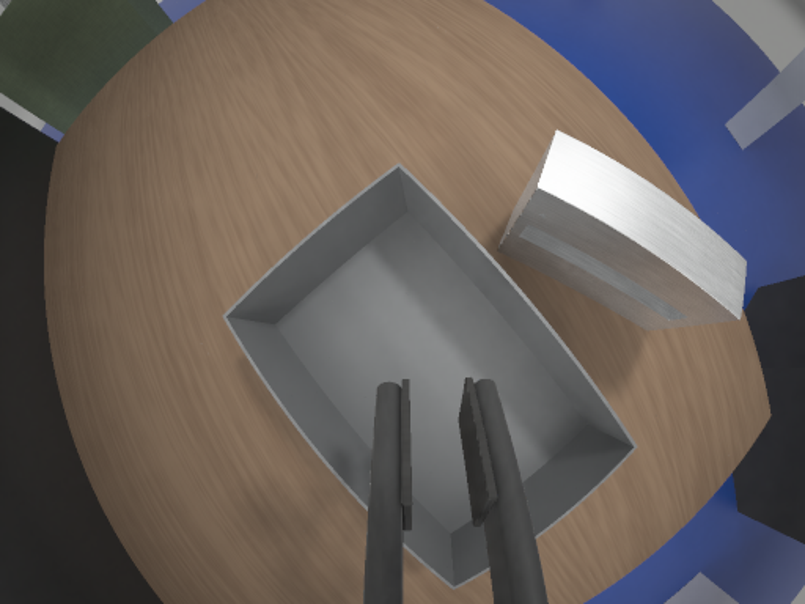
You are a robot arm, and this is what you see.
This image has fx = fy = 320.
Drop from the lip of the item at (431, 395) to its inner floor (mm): 73 millimetres
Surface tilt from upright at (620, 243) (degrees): 1 degree
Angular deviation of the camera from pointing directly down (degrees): 9 degrees
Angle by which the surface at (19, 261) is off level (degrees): 90 degrees
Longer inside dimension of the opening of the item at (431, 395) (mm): 240 millimetres
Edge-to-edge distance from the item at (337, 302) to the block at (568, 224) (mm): 32 millimetres
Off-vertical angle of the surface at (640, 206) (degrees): 90 degrees
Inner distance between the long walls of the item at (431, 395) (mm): 151 millimetres
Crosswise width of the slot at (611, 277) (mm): 24 millimetres
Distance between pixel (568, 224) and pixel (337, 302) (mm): 184 millimetres
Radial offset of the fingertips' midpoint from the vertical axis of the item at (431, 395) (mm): 9 millimetres
